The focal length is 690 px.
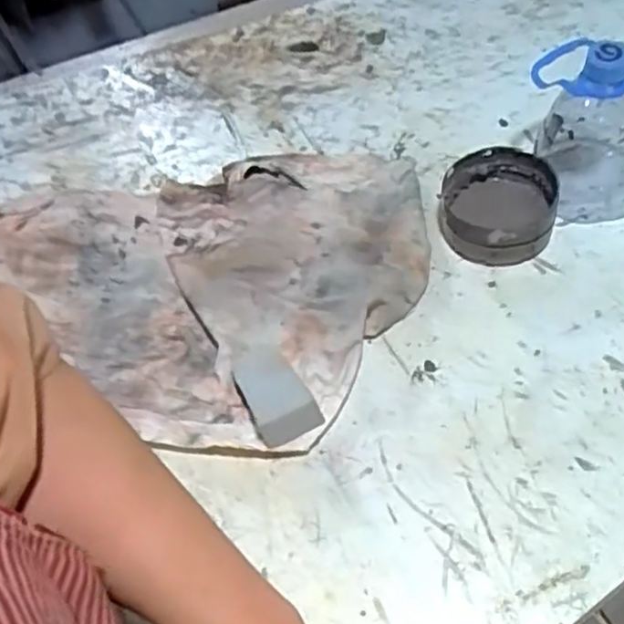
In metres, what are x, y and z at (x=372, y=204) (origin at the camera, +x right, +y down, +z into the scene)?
(0.053, -0.086, 0.575)

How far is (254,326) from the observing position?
20.61 inches

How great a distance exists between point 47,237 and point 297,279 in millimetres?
199

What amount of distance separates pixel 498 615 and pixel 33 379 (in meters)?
0.274

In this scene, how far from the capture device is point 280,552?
422 millimetres

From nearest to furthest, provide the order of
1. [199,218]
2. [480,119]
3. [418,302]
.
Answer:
[418,302] → [199,218] → [480,119]

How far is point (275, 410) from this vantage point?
0.454 m

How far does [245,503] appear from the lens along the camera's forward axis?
447 mm

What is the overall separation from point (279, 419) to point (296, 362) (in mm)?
64

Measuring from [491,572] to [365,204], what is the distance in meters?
0.314

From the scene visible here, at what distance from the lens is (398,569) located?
0.402m

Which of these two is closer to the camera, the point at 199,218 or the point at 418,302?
the point at 418,302

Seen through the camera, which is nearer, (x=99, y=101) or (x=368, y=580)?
(x=368, y=580)

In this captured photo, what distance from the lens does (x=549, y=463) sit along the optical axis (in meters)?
0.426

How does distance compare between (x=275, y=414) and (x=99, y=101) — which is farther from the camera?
(x=99, y=101)

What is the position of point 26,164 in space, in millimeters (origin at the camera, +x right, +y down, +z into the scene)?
(-249, -129, 707)

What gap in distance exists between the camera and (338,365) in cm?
48.4

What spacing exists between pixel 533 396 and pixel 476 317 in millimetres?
79

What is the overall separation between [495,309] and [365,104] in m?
0.279

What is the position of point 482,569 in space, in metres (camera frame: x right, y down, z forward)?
(0.103, 0.157, 0.393)

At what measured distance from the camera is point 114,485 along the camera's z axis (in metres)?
0.344

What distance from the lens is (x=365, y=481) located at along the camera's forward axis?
443 mm

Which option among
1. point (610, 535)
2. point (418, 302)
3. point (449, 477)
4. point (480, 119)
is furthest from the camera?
point (480, 119)
